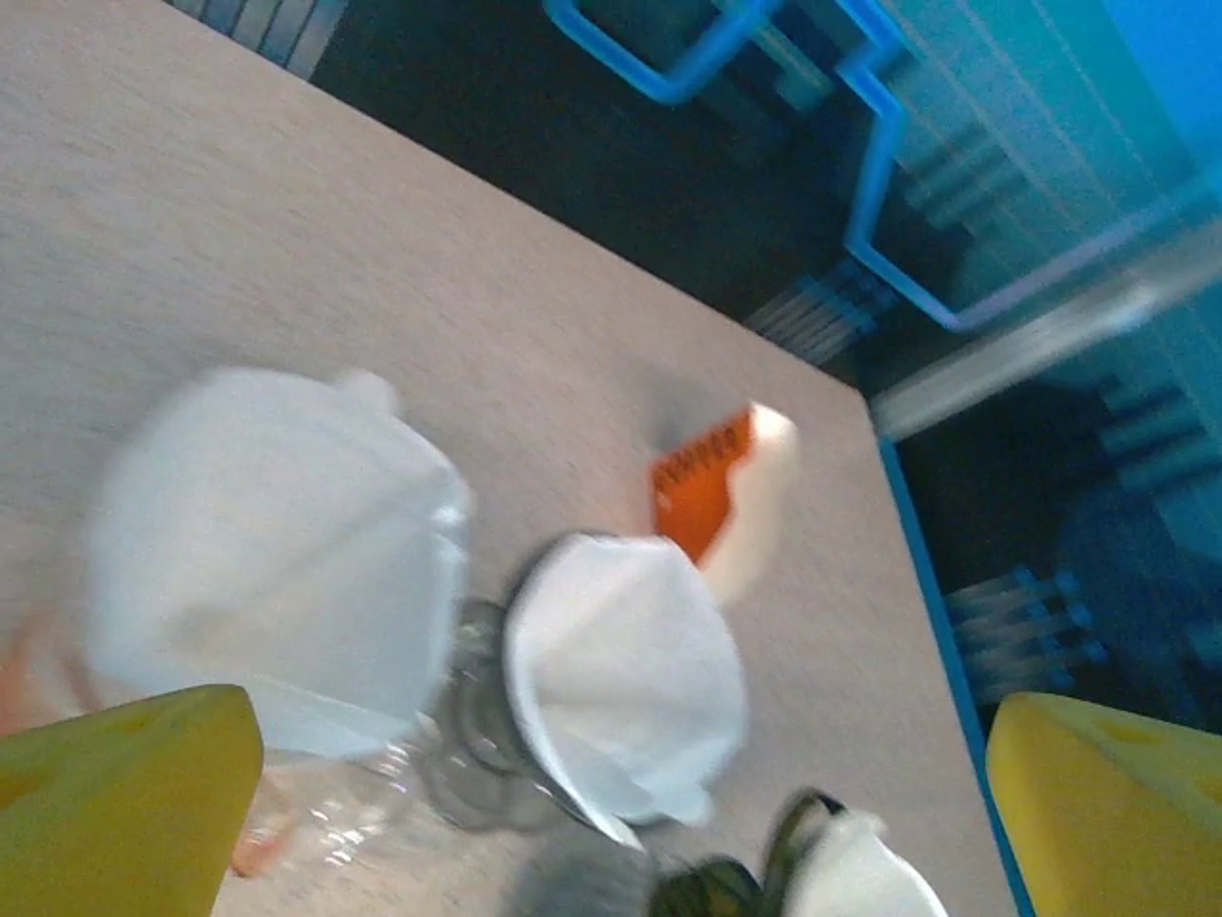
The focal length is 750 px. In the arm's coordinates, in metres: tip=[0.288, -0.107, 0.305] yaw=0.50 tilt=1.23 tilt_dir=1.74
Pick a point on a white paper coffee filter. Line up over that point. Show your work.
White paper coffee filter: pixel (621, 658)
Going straight down, the gripper lands at: (87, 899)
Offset right in the picture ≈ 0.127 m
Offset up in the picture ≈ 0.084 m
Picture right, in the arm's axes = (cos(yaw), sin(yaw)) = (cos(0.50), sin(0.50)) = (0.878, 0.479)
Picture up, in the arm's axes = (-sin(yaw), cos(yaw)) = (-0.479, 0.878)
Move = offset right · picture right + offset up · picture up = 0.127 · (0.878, 0.479) + 0.084 · (-0.479, 0.878) = (0.071, 0.135) m
Target = tip + move = (0.288, -0.107) + (0.071, 0.135) = (0.359, 0.028) m
Length of the move = √(0.071² + 0.135²) = 0.153 m
Already lined up (within 0.02 m)? 0.153 ≥ 0.02, so no
